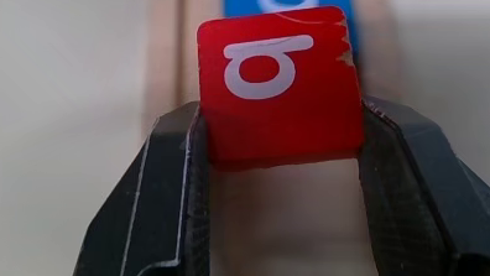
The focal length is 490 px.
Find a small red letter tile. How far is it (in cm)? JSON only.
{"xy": [277, 71], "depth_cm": 9.8}
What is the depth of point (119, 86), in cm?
11.7
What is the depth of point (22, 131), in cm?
11.1
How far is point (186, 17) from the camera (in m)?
0.124
